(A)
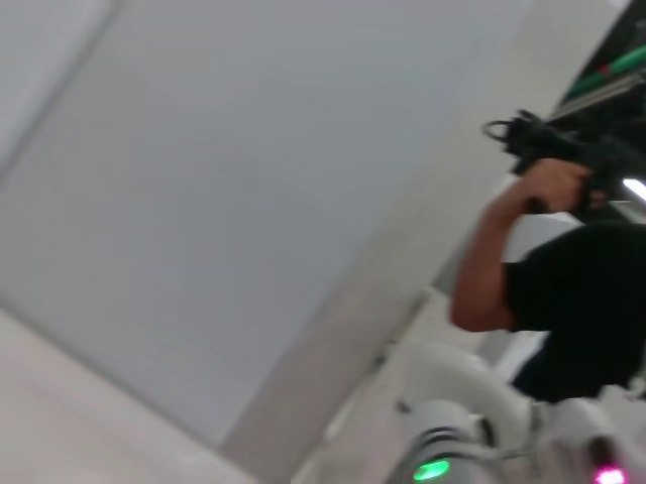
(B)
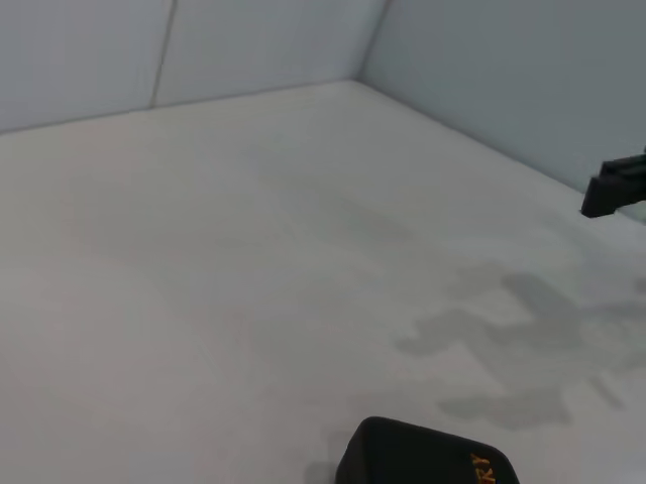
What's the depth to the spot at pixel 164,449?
236 mm.
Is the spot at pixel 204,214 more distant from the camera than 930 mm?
No.
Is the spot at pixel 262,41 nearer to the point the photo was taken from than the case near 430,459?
No.
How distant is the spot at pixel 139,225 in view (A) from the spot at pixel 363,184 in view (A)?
260 mm.
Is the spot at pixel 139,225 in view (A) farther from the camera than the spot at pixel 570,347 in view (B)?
Yes.
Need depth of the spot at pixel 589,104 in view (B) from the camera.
671 mm.
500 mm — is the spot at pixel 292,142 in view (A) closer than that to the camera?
No.
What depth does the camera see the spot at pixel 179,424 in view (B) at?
248 mm.
